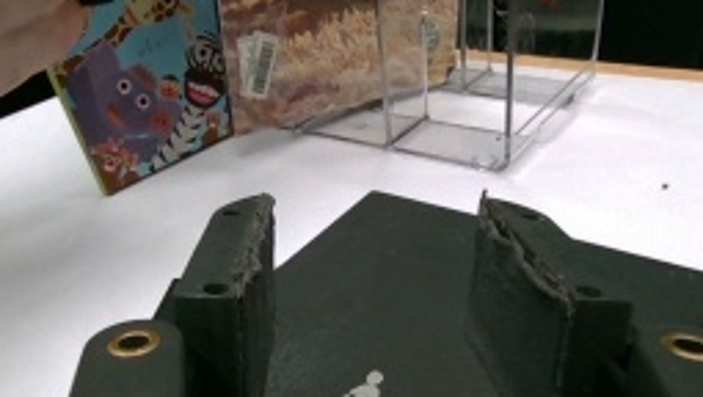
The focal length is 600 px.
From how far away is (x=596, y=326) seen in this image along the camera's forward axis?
0.240 ft

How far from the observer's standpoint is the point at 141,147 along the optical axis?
0.39m

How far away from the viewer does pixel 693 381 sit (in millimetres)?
63

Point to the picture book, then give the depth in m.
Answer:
[155,62], 0.390 m

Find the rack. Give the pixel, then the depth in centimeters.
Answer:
(486, 31), 46.1 centimeters

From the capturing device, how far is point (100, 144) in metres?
0.38

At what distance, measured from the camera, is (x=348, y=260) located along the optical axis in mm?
231

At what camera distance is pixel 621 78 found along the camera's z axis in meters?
0.45

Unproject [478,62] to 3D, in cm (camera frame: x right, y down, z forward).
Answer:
(9.8, -10.6, 47.8)

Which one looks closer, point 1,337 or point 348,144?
point 1,337

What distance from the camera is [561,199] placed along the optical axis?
31.9 centimetres

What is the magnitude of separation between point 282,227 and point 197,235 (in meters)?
0.05

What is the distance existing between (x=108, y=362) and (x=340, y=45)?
0.37 m

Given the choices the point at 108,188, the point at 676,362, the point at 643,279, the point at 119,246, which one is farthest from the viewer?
the point at 108,188

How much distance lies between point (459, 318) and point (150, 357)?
5.70 inches

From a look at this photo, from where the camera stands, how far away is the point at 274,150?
0.41 m

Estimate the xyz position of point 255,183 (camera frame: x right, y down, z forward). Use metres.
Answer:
(-0.061, -0.009, 0.376)

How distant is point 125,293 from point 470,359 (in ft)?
0.61

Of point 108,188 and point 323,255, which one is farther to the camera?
point 108,188
